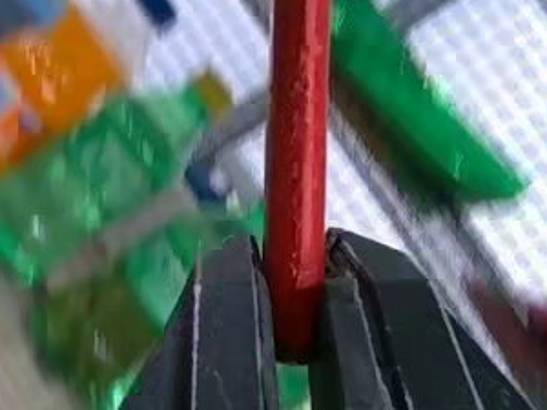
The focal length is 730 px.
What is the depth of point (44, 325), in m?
0.405
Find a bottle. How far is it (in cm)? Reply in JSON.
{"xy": [42, 81], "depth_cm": 40.2}
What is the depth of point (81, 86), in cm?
40.2
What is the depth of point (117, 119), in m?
0.401
